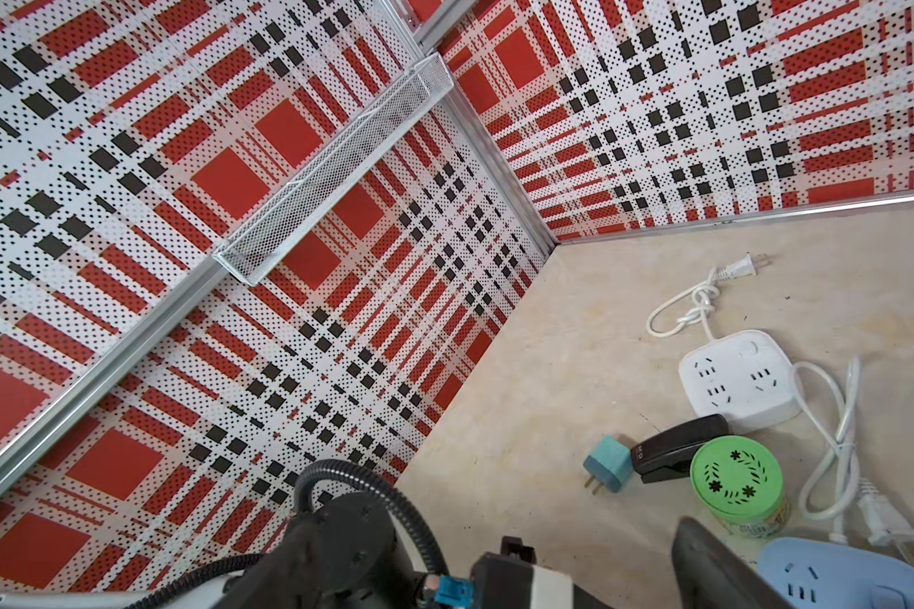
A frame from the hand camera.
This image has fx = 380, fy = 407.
Judged from the camera's view, is the sentence 'the teal plug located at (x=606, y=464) is not on the gripper's left' false or true? -> true
Would the teal plug be cut away before the middle if you cropped the photo bit by bit from its right side? -> yes
